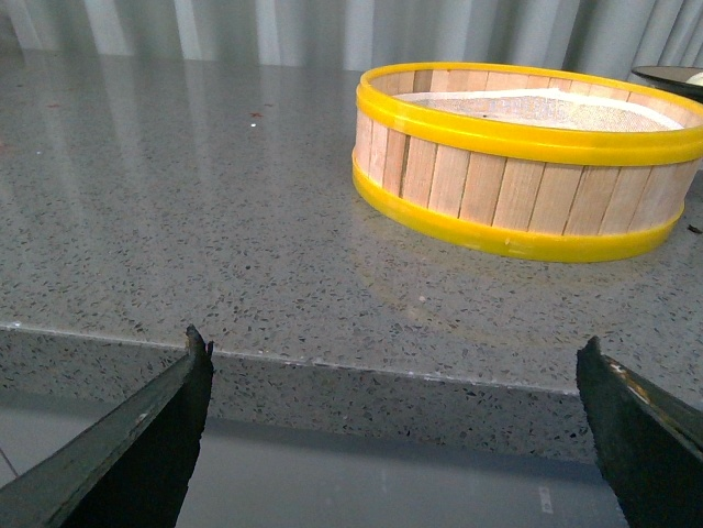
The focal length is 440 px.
- range the yellow-rimmed steamer basket near <527, 160> to pixel <111, 499>: 202 mm
- depth at the yellow-rimmed steamer basket near <527, 160>: 204 mm
- distance from camera to pixel <696, 158>: 220 mm
- distance pixel <696, 158> to pixel <389, 284>: 169 mm
